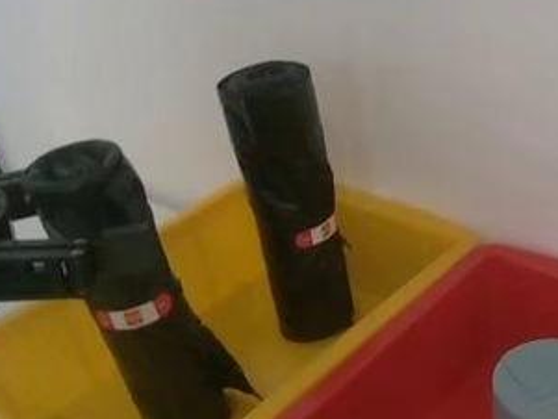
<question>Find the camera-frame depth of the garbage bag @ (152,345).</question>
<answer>Looks like 34.6 cm.</answer>
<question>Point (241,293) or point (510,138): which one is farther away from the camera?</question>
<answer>point (241,293)</answer>
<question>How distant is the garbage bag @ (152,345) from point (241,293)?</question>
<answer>Estimated: 14.3 cm.</answer>
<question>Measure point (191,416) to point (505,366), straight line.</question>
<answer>It comes to 16.8 cm.</answer>
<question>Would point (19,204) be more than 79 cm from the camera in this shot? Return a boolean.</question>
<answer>False</answer>
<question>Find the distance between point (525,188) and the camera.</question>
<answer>About 37.9 cm.</answer>
